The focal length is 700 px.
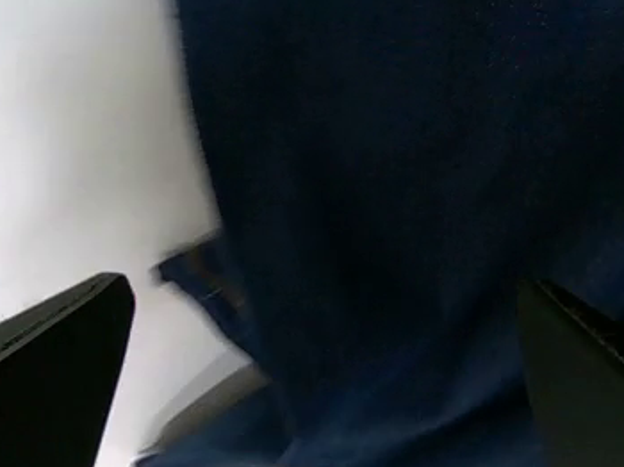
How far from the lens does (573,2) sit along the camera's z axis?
0.14 meters

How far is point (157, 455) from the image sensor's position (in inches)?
11.52

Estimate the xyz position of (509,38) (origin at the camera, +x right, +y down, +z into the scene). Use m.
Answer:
(0.043, -0.043, 0.151)

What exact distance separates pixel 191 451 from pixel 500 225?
0.16 metres

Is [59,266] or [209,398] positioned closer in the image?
[59,266]

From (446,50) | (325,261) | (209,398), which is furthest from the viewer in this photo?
(209,398)

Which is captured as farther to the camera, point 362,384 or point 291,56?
point 362,384

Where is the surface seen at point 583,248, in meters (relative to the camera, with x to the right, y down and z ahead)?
(0.074, 0.004, 0.188)

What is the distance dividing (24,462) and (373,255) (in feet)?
0.37

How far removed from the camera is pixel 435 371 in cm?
22.7

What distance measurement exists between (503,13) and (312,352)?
0.12m

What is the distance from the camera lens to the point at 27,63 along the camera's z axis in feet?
0.50

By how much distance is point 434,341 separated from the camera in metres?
0.22

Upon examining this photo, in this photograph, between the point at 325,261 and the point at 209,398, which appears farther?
the point at 209,398

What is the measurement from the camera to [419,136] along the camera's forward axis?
17.0 centimetres

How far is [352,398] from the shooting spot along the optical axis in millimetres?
234

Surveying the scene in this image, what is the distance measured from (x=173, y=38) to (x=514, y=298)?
0.12m

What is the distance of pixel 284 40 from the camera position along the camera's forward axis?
150 millimetres

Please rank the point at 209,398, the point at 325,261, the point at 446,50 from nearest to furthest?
the point at 446,50
the point at 325,261
the point at 209,398

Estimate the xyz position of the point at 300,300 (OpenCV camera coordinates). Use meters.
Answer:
(-0.003, 0.019, 0.205)

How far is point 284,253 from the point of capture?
0.632 ft

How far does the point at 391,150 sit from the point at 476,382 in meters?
0.09

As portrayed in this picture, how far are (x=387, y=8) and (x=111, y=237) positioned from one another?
9.9 cm
